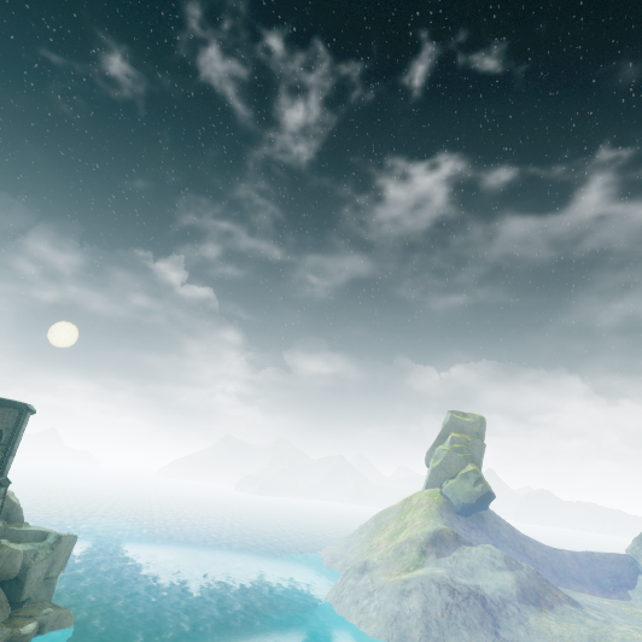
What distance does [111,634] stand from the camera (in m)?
47.9

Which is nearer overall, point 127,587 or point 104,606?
point 104,606

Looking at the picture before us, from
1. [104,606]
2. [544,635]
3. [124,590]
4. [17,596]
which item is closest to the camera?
[17,596]

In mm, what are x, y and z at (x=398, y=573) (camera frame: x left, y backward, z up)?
(-7878, -41105, -26040)

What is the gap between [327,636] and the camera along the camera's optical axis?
37025mm

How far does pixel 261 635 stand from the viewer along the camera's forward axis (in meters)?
43.8

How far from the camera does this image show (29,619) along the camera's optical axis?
1036 inches

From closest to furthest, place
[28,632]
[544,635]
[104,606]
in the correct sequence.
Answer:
[28,632] → [544,635] → [104,606]

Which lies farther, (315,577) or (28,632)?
(315,577)

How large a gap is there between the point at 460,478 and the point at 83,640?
177 ft

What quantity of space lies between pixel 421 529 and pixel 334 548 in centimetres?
2337

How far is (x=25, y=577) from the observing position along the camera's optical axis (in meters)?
28.6

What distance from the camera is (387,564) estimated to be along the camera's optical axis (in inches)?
1719

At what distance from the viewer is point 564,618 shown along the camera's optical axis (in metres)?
36.4

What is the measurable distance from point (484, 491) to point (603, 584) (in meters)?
16.0

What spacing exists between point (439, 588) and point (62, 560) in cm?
3294

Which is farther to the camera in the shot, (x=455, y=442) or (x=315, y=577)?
(x=455, y=442)

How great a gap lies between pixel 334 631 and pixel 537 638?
676 inches

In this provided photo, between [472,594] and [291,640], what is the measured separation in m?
18.4

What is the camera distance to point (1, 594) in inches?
1070

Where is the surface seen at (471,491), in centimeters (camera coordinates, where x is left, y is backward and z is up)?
(-2256, -6052, -2589)

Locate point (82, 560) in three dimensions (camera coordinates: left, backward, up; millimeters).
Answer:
(44120, -71006, -44235)

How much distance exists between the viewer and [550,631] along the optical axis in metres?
34.4
